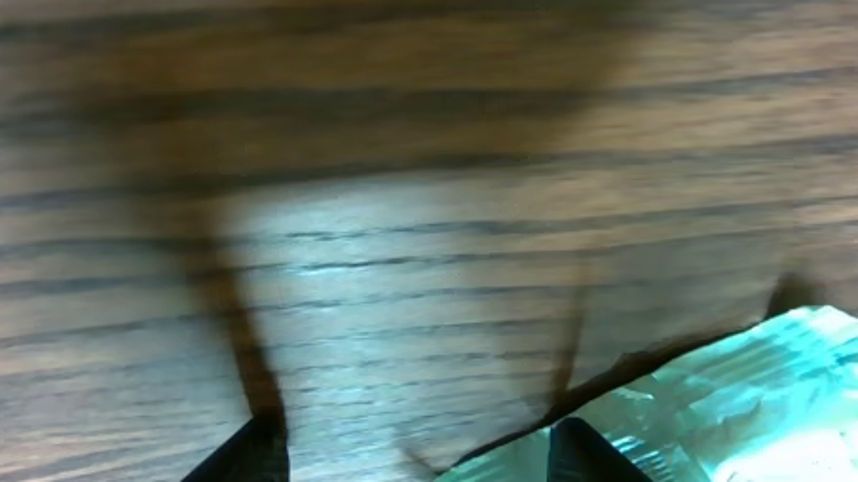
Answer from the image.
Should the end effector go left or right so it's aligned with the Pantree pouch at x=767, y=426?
Right.

